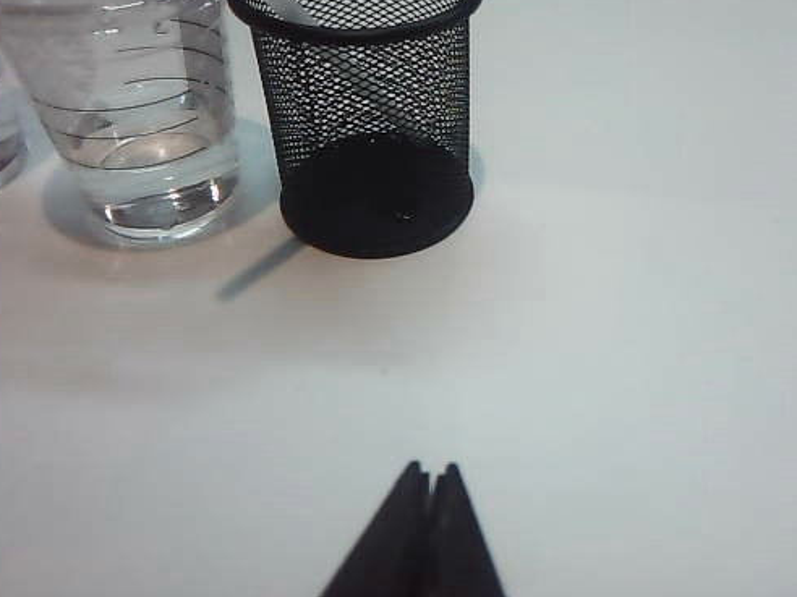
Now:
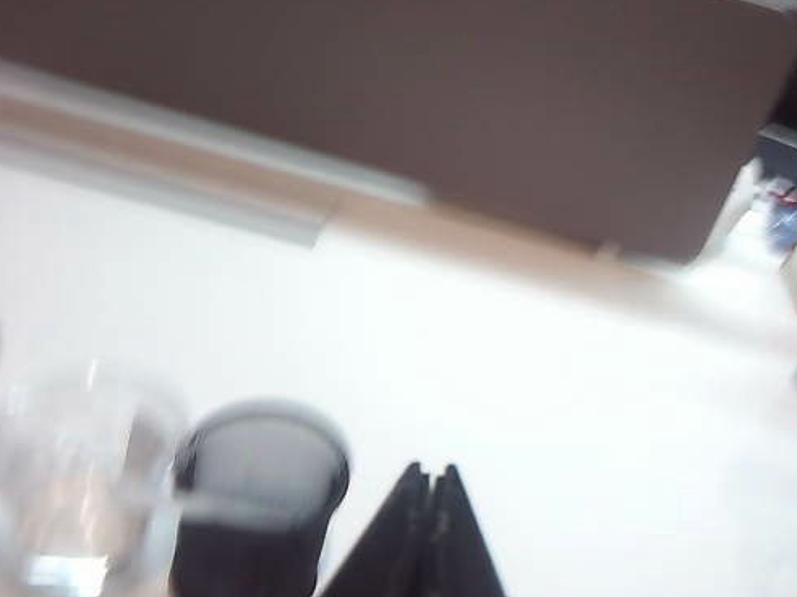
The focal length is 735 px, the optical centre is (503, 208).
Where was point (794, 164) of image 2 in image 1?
out of view
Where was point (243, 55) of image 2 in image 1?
out of view
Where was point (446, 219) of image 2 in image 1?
out of view
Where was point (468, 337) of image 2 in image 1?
out of view
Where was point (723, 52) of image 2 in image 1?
out of view
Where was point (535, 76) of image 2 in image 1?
out of view
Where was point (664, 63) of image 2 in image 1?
out of view
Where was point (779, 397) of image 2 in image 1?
out of view
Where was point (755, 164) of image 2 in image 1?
out of view
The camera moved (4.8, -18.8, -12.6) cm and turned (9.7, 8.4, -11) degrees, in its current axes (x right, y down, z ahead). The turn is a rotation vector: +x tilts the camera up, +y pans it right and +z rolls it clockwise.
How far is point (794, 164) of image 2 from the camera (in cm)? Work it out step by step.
Match in image 1: out of view, so can't triangulate
Depth: about 138.8 cm
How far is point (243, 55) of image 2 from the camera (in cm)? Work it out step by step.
Match in image 1: out of view, so can't triangulate
Depth: about 80.4 cm
